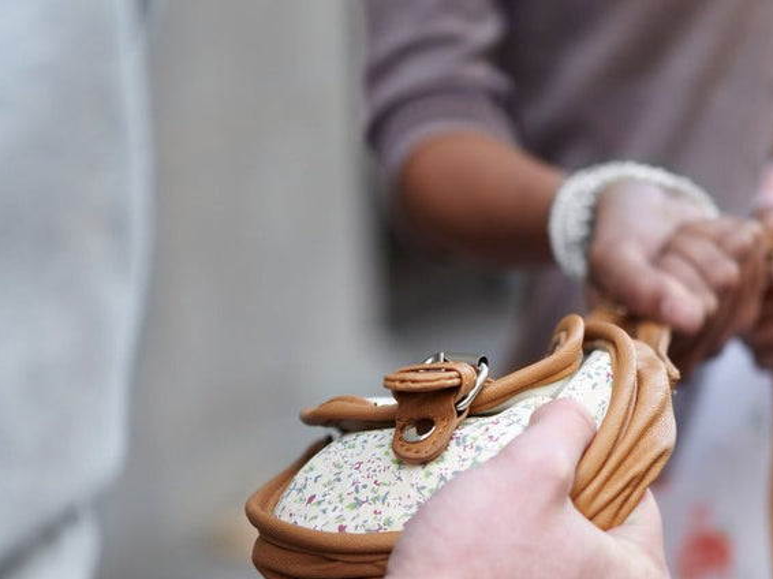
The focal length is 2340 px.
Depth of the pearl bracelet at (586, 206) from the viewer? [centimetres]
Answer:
112.3 cm.
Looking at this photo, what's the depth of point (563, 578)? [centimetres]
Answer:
81.3 cm.
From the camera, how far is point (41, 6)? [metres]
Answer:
0.719 m.
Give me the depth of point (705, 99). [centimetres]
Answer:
121.0 cm.
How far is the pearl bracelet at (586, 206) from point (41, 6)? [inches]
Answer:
17.6 in.
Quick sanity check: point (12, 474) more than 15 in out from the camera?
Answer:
Yes.
